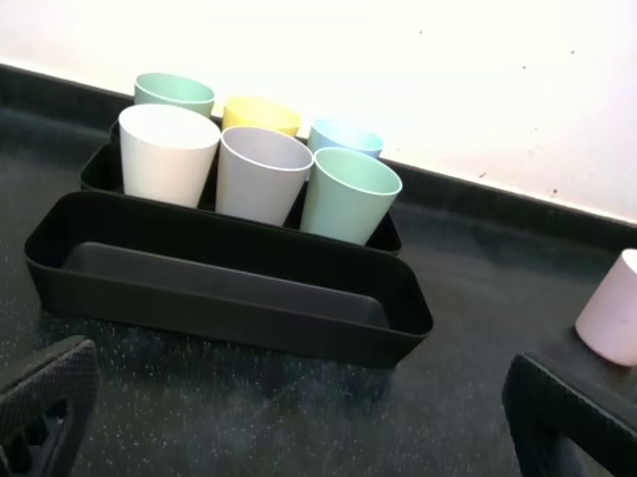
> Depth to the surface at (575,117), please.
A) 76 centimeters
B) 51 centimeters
B)
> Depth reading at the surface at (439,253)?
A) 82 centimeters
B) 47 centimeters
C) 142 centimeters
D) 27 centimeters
B)
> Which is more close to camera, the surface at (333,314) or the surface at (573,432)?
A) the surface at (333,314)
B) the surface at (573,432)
B)
